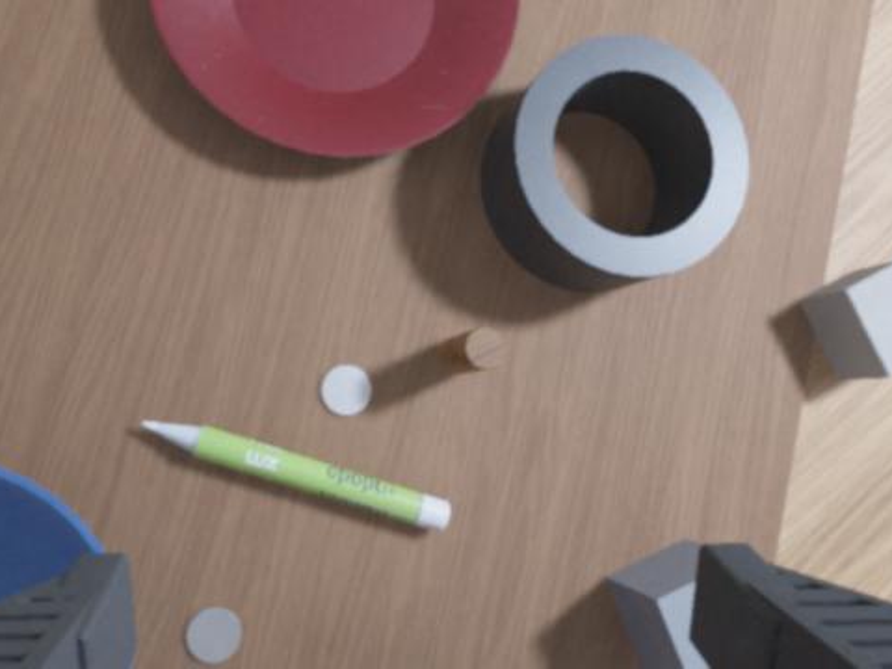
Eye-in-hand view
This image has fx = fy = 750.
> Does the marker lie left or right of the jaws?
left
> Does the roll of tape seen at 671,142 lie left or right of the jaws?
right
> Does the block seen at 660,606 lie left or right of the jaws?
right
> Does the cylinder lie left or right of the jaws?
right
